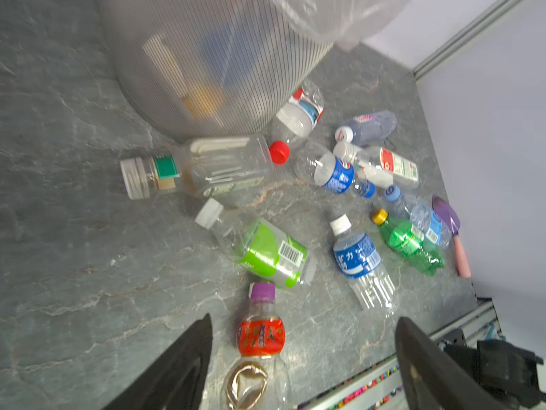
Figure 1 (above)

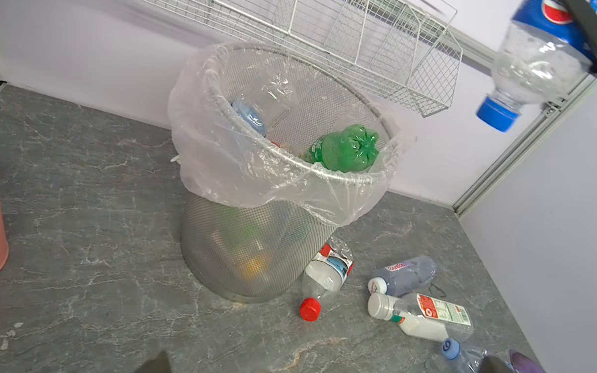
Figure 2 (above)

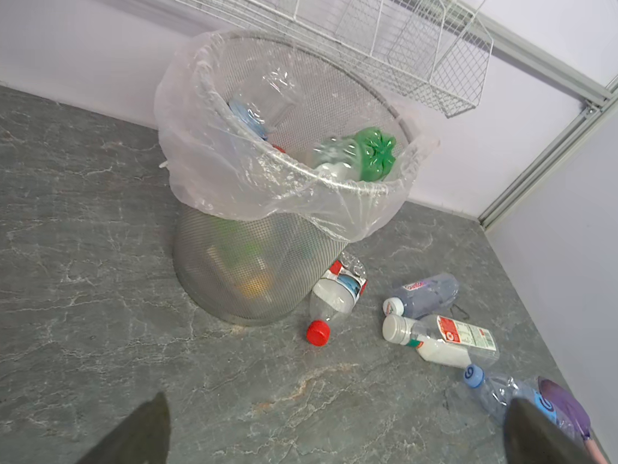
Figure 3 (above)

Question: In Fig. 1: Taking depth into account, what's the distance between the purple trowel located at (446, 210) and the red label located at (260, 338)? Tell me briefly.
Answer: 58 centimetres

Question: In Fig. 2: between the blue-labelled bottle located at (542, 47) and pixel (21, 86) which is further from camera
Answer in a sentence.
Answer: Pixel (21, 86) is the farther one.

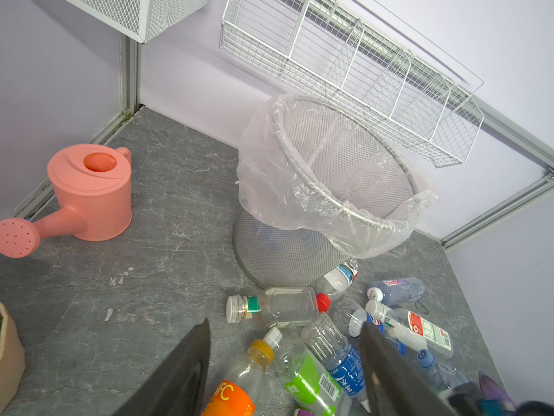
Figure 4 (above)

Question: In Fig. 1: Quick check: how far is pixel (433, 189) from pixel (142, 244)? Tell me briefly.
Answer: Approximately 69 centimetres.

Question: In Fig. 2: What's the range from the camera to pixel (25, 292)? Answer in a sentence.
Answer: It's about 41 centimetres away.

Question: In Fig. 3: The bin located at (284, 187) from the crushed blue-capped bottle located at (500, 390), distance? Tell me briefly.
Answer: About 50 centimetres.

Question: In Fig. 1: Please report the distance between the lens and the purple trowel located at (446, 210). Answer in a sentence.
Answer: Its depth is about 57 centimetres.

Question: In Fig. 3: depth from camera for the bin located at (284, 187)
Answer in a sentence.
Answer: The depth is 31 centimetres.

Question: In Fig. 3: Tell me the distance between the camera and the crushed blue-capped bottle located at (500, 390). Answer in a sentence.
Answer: The crushed blue-capped bottle located at (500, 390) sits about 58 centimetres away.

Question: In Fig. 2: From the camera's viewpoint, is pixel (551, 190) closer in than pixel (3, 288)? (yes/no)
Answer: no

